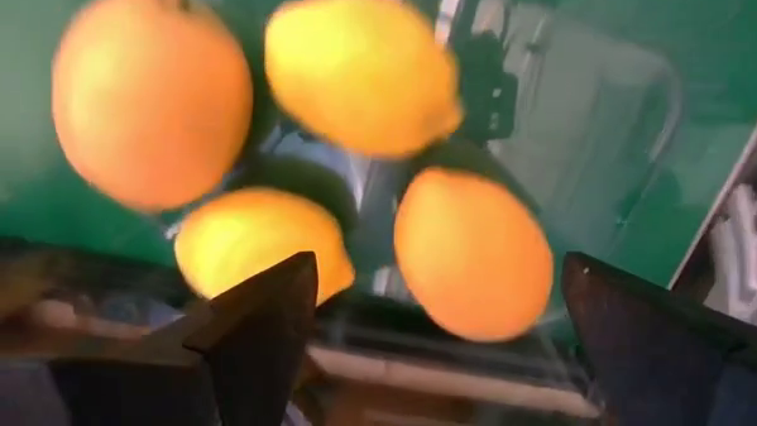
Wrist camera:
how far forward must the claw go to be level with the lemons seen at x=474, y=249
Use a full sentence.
The approach-axis offset between the TCP and the lemons seen at x=474, y=249 is 1.4 in.

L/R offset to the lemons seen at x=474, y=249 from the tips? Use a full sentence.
The side-to-side move that centers the gripper on the lemons seen at x=474, y=249 is 0.5 in to the right.

